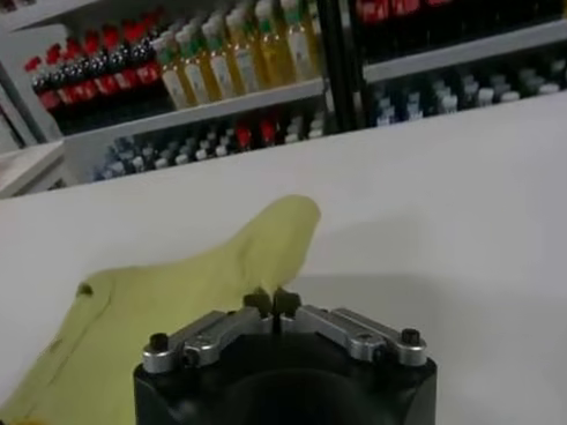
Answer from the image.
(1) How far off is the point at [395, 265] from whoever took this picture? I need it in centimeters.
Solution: 32.3 centimeters from the camera.
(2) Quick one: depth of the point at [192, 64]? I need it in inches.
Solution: That's 39.8 inches.
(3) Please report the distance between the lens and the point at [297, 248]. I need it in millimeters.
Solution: Close to 356 millimeters.
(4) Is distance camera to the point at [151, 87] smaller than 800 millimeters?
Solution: No
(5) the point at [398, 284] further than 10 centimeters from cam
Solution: Yes
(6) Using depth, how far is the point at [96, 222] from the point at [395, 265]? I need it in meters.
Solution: Just about 0.402 meters.
